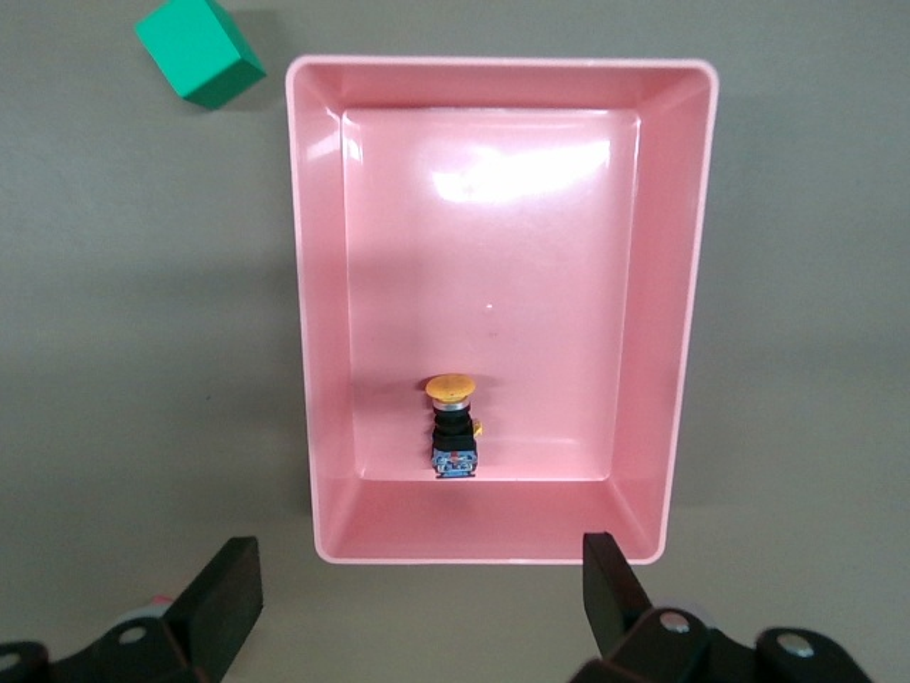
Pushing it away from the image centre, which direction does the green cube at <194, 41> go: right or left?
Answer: left
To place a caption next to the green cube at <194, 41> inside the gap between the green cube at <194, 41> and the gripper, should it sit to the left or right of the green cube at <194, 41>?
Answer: right
